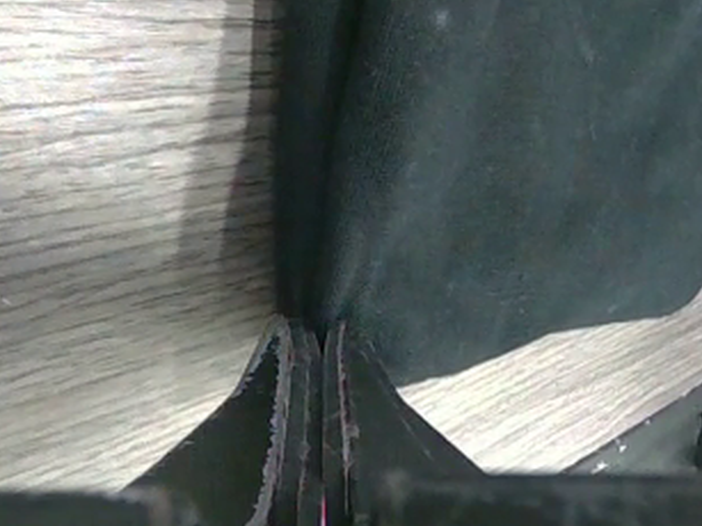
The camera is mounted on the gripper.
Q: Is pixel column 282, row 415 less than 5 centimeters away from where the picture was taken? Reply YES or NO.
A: NO
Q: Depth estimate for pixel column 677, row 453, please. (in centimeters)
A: Pixel column 677, row 453 sits about 36.7 centimeters away.
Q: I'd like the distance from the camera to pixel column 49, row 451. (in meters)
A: 0.140 meters from the camera.
